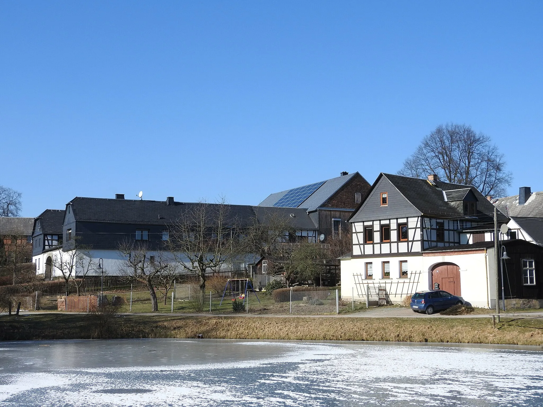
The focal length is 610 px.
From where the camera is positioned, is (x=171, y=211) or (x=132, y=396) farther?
(x=171, y=211)

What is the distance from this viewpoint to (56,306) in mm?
48688

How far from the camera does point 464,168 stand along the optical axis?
65375 millimetres

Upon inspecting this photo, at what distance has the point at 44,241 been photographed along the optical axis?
251 ft

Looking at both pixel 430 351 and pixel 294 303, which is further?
pixel 294 303

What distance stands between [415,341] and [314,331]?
5.36 m

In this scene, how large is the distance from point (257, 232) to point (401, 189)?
2229cm

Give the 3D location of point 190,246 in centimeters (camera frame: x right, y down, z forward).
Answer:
(-677, 364, 5084)

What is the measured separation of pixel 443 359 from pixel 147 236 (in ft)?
176

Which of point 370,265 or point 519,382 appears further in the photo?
point 370,265

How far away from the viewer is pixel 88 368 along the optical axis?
19891 mm

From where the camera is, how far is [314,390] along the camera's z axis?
15.3 metres

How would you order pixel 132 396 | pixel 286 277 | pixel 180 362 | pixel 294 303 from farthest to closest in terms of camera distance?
1. pixel 286 277
2. pixel 294 303
3. pixel 180 362
4. pixel 132 396

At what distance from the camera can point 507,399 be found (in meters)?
13.7

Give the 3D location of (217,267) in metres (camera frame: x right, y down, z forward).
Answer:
(-5.60, 6.67, 63.19)

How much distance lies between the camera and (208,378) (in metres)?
17.4

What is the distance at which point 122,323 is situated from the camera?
34906mm

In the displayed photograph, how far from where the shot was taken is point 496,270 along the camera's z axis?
3164 cm

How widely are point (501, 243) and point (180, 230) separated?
37.9 meters

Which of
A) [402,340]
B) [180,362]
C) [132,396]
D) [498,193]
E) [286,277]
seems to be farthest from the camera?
[498,193]

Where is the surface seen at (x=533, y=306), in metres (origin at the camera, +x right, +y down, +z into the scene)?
(16.72, 6.56, 38.62)

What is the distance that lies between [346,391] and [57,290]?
160 feet

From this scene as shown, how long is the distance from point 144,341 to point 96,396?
16.5m
